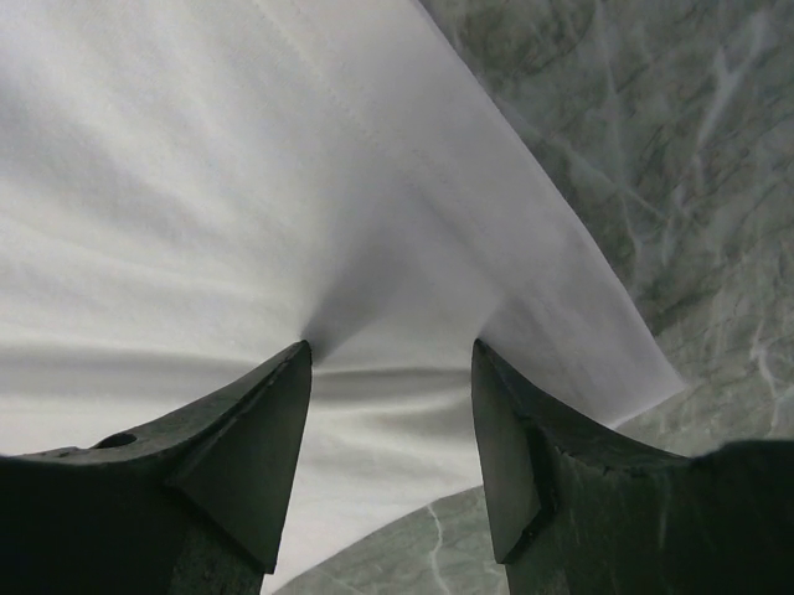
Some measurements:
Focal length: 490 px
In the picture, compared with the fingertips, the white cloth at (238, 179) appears higher.
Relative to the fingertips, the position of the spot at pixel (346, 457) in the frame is lower.
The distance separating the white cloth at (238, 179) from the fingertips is 6.6 centimetres.
